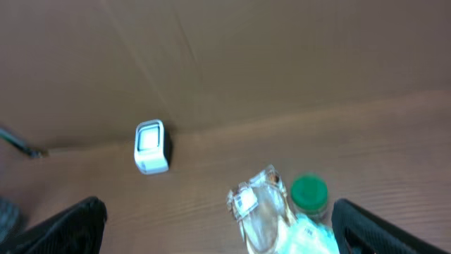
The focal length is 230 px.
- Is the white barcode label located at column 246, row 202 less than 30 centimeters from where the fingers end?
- no
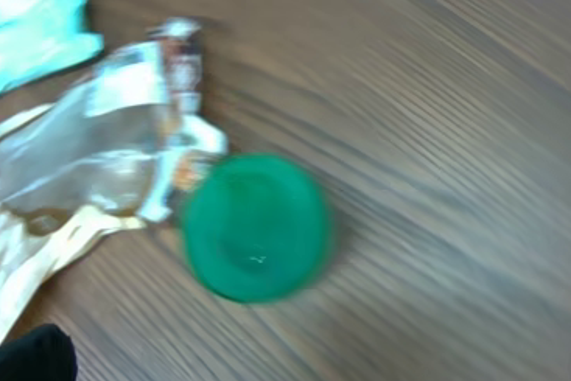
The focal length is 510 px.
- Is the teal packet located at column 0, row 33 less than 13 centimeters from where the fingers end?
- no
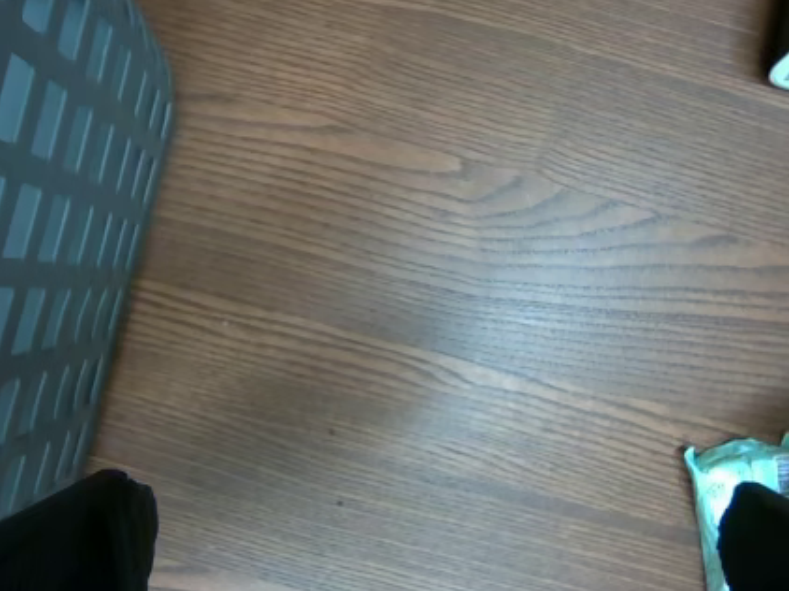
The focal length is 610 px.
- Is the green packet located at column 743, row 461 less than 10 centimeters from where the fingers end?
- no
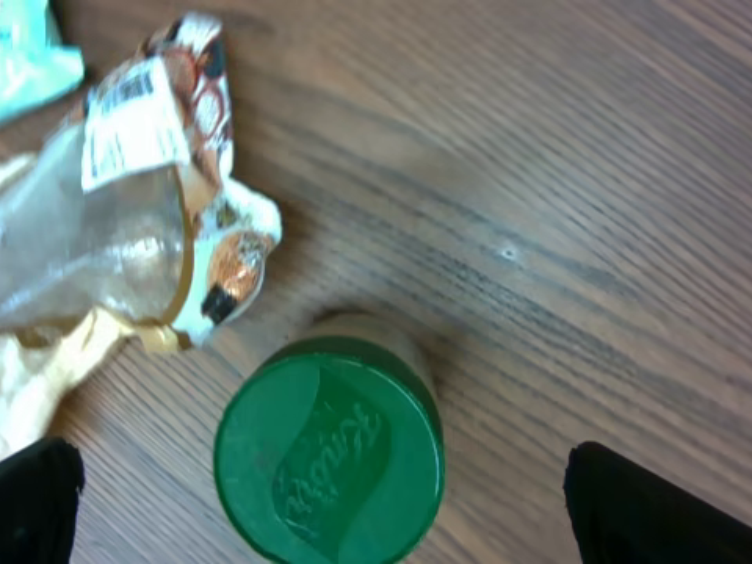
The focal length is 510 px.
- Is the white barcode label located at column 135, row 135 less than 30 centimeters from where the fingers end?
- yes
